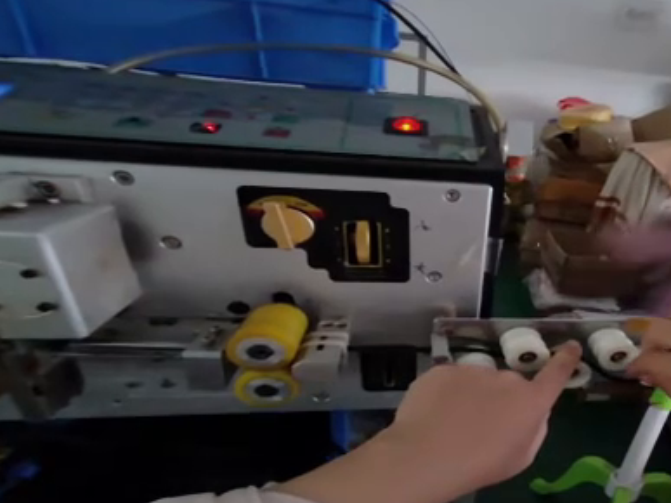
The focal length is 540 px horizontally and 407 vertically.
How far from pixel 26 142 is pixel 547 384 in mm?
349

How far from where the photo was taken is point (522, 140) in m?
3.148

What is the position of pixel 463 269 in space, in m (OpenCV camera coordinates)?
(0.085, 0.014, 0.375)

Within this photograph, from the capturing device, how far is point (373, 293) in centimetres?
39.6

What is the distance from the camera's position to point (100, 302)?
35.2 centimetres

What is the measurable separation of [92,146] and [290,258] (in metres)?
0.130

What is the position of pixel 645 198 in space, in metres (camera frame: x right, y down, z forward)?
(1.164, -0.305, 1.919)

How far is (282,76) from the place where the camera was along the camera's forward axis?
0.537 m

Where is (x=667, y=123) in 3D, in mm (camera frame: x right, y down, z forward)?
(1654, -911, 2555)

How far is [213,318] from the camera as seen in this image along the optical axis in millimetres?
418

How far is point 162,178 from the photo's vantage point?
0.379m

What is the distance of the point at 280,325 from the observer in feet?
1.182

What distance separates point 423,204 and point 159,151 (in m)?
0.153

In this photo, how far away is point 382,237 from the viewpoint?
1.220 ft

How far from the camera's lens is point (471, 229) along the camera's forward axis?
0.360 m
